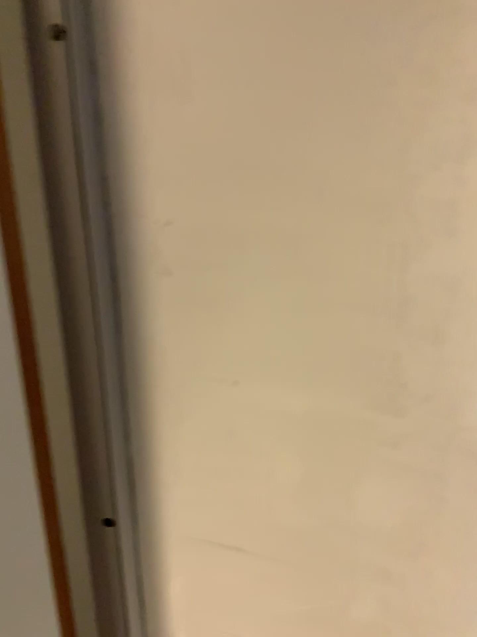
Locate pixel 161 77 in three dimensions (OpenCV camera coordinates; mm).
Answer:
(-74, -228, 514)

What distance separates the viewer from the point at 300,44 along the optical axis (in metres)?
0.48

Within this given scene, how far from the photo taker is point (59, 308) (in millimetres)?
575

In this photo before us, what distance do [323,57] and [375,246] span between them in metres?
0.18

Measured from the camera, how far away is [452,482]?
58cm

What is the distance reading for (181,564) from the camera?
0.68 m

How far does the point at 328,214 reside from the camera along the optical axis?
1.72 feet

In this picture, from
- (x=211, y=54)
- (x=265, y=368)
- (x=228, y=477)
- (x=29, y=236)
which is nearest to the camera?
(x=211, y=54)

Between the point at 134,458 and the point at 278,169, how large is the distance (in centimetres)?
38

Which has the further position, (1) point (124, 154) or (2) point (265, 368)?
(2) point (265, 368)

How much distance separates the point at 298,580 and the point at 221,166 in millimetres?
507

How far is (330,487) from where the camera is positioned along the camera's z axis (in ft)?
2.02

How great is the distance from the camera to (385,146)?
50 centimetres

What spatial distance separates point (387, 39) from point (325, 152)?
0.35 feet

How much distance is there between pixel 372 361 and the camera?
56cm

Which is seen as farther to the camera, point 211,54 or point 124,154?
point 124,154

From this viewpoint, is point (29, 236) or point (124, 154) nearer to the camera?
point (124, 154)

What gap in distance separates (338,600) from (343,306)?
382 mm

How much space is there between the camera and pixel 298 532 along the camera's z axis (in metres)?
0.64

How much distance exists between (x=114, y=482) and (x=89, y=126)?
1.32 feet

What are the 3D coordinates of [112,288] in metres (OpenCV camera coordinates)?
(-0.14, -0.02, 0.58)

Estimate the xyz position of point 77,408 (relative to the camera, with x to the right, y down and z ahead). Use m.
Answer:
(-0.18, 0.11, 0.58)

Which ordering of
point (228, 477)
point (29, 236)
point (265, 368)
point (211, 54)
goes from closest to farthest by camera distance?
point (211, 54)
point (265, 368)
point (228, 477)
point (29, 236)
